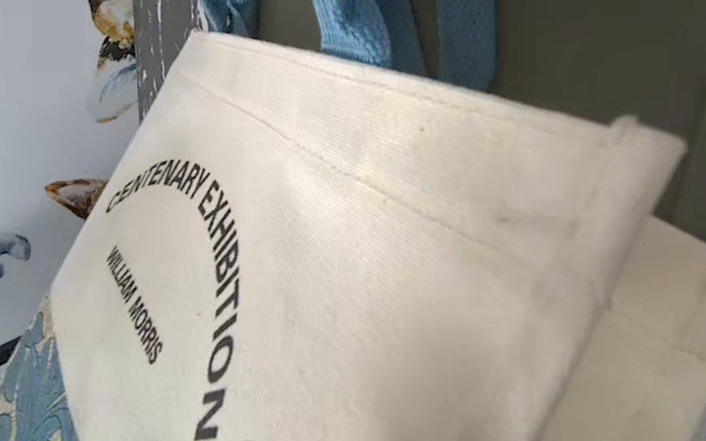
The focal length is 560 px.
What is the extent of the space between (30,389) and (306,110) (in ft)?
0.587

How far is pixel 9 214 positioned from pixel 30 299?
0.112 m

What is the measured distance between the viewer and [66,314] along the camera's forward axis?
25.9cm

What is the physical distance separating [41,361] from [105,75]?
0.551 m

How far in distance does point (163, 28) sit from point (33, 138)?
26.7cm

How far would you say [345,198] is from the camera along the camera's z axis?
0.132 meters

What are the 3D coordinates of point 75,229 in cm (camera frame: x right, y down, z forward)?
(-36.2, 0.6, 75.8)

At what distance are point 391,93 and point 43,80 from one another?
0.685 m

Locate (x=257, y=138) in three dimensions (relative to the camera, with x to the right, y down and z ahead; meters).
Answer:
(-0.030, -0.025, 0.178)

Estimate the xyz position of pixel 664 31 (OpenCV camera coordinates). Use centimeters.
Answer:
(6.3, -3.6, 10.6)

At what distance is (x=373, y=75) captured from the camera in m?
0.137

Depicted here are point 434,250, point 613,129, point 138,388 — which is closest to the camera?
point 613,129

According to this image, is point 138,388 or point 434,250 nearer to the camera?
point 434,250

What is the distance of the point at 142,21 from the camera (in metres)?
0.605

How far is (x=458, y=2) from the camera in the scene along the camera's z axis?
0.133 meters

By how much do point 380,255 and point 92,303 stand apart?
17.0cm

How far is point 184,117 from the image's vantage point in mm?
228

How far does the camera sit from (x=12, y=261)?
28.64 inches

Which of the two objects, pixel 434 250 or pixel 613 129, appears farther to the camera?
pixel 434 250

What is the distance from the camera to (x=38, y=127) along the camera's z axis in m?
0.695

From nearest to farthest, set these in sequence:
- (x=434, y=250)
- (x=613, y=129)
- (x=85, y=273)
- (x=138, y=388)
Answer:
(x=613, y=129) < (x=434, y=250) < (x=138, y=388) < (x=85, y=273)

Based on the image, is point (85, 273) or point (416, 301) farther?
point (85, 273)

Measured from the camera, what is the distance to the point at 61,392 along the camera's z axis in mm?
232
